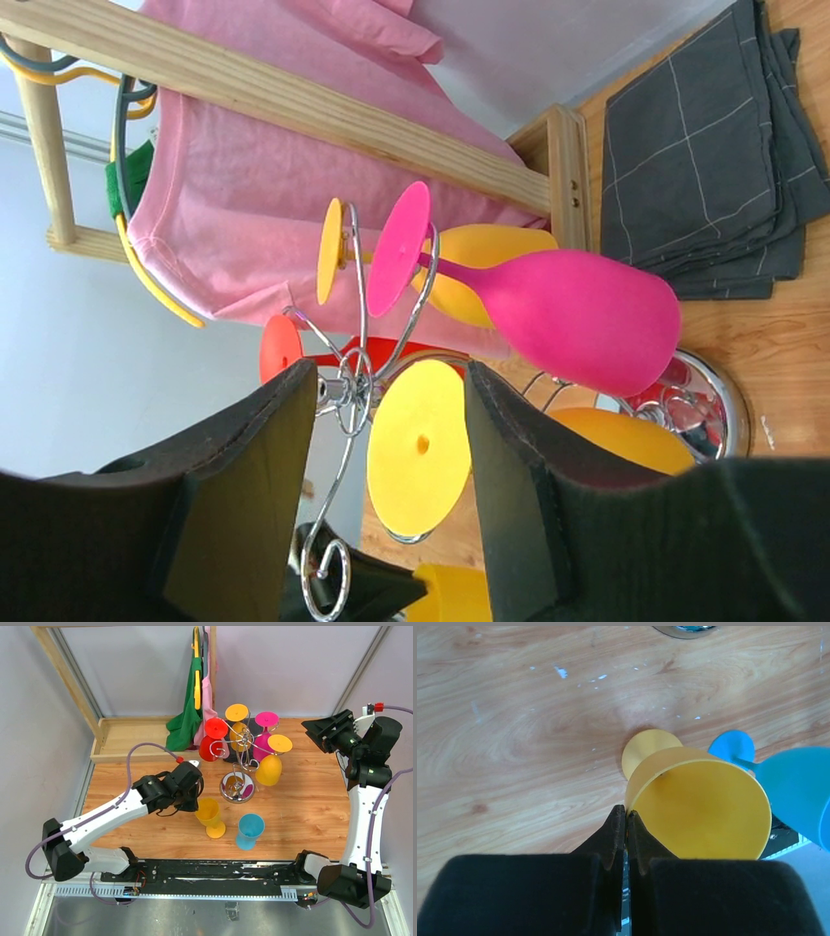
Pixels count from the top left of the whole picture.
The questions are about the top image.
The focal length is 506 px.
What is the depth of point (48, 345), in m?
0.814
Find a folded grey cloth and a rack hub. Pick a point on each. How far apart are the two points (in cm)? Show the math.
Folded grey cloth: at (706, 157), depth ≈ 45.5 cm
Rack hub: at (339, 389), depth ≈ 31.3 cm
Difference in the image plane ≈ 36.5 cm
Depth difference = 45.5 − 31.3 = 14.2 cm
Total distance = √(difference in the image plane² + depth difference²) = √(36.5² + 14.2²) = 39.2 cm
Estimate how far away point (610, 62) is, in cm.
61.6
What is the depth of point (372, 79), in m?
0.537
